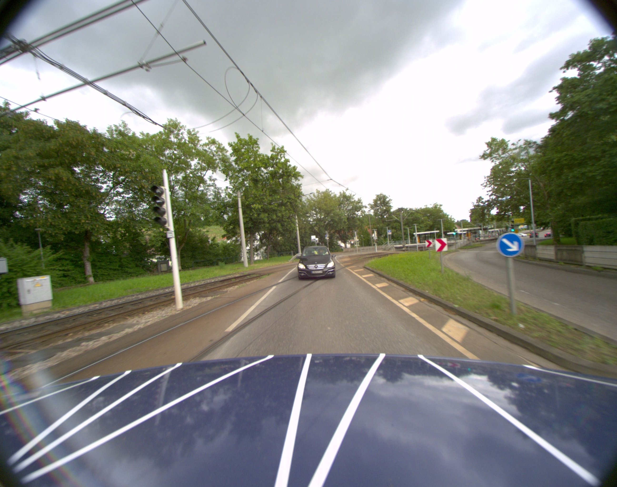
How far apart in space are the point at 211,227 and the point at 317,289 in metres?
14.5

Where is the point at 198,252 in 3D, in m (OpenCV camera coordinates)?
(-13.75, 0.87, 26.82)

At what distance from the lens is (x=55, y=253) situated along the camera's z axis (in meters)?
15.5

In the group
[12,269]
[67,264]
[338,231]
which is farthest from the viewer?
[338,231]

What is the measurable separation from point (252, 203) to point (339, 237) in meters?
37.7

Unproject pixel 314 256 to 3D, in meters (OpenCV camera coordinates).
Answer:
(0.28, 0.58, 11.97)

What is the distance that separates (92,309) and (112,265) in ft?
43.9

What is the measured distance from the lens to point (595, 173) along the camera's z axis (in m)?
9.01

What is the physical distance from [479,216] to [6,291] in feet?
141

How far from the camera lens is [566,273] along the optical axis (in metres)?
9.83

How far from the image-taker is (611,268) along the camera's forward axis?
8120 mm

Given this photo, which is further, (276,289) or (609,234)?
(609,234)

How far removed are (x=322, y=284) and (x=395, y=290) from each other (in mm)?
3709

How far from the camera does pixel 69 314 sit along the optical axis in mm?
7497

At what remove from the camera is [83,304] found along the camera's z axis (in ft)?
27.6

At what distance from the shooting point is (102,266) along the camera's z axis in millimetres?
17227

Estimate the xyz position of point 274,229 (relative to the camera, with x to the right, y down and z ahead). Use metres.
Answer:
(-4.43, -2.11, 27.35)

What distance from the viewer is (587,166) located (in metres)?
9.34

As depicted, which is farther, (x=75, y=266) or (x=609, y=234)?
(x=75, y=266)

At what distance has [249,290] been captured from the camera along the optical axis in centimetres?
894

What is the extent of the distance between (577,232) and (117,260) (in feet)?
123

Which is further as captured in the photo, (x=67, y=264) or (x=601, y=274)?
(x=67, y=264)

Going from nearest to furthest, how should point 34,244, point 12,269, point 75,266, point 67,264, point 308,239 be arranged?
point 12,269 < point 34,244 < point 67,264 < point 75,266 < point 308,239
